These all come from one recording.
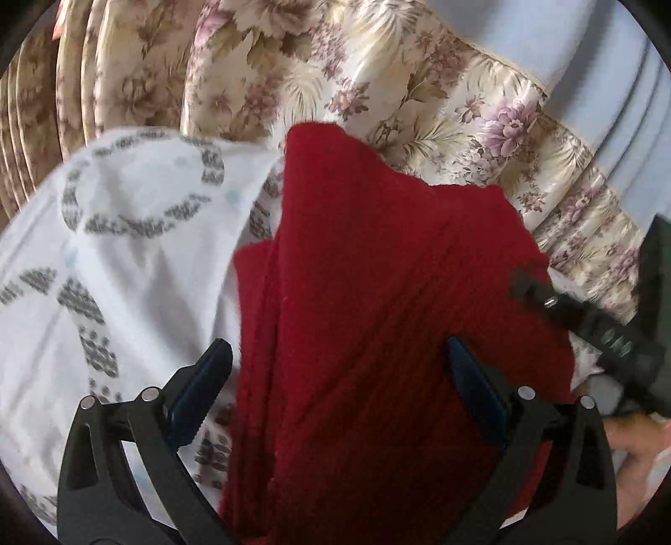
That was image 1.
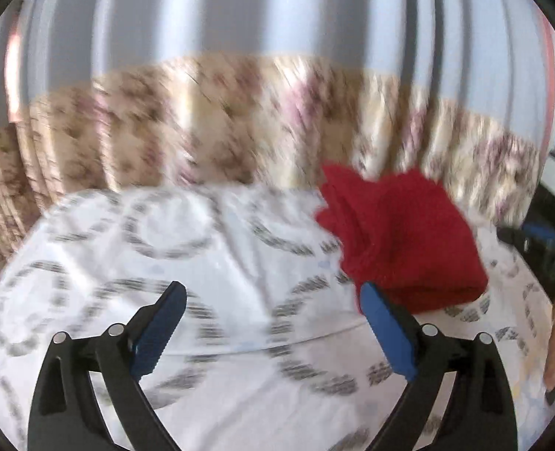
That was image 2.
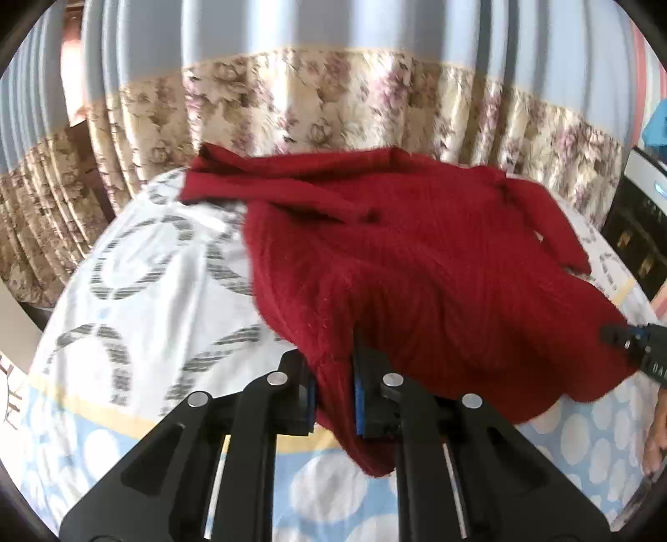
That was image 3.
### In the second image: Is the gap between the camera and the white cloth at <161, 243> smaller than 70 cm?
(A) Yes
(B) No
(A)

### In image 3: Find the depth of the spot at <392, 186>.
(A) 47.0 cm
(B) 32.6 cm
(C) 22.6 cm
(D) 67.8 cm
(B)

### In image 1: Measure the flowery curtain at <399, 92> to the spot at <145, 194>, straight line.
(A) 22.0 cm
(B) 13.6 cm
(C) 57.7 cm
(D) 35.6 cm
(D)

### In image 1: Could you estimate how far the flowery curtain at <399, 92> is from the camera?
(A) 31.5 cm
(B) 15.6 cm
(A)

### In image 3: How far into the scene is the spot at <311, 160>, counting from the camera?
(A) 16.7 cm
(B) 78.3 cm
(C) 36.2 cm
(C)

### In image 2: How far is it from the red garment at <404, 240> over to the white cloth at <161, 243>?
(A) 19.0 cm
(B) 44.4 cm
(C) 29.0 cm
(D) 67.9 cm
(C)

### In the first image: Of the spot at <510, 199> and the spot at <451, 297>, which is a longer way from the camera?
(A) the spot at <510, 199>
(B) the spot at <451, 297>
(A)

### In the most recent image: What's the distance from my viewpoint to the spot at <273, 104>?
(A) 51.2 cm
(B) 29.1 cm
(A)

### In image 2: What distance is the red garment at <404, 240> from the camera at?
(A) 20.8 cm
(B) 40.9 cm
(A)

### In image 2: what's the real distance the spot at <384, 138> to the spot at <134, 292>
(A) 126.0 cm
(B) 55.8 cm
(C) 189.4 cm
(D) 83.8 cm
(B)

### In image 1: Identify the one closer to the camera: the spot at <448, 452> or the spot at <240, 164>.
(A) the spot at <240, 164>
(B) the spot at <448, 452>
(B)

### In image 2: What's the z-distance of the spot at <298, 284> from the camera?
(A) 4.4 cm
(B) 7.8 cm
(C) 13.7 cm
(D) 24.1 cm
(D)

